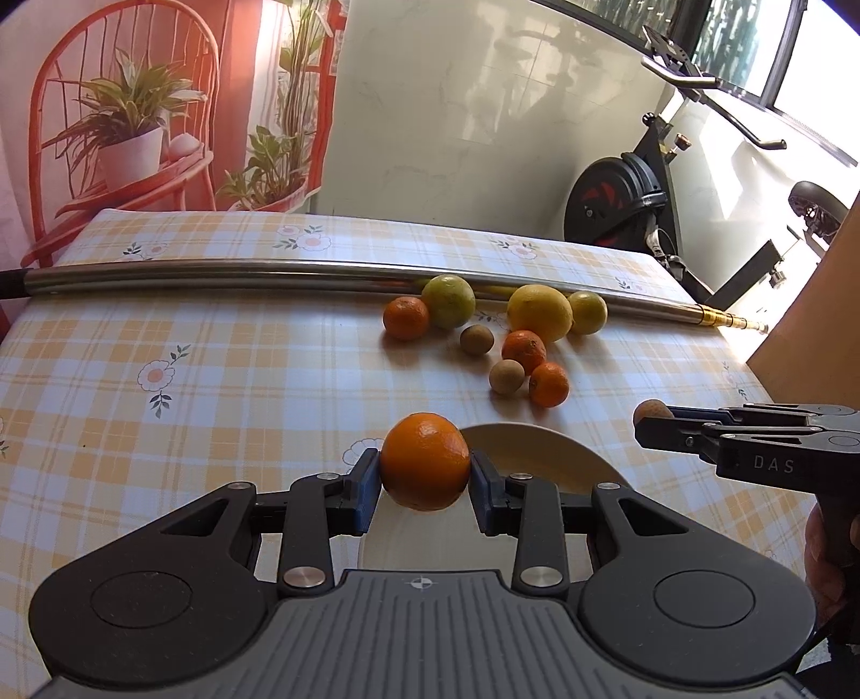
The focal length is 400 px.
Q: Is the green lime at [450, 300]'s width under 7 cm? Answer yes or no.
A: Yes.
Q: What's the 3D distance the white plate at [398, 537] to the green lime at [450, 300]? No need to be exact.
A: In the real scene, the white plate at [398, 537] and the green lime at [450, 300] are separated by 20 cm, point to point.
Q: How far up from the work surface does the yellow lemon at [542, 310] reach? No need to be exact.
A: The yellow lemon at [542, 310] rises 5 cm from the work surface.
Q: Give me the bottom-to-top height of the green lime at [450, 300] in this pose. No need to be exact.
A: As it sits, the green lime at [450, 300] is 4 cm tall.
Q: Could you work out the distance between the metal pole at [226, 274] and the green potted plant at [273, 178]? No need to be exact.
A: The Euclidean distance from the metal pole at [226, 274] to the green potted plant at [273, 178] measures 75 cm.
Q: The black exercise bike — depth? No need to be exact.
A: The range from the camera to the black exercise bike is 111 cm.
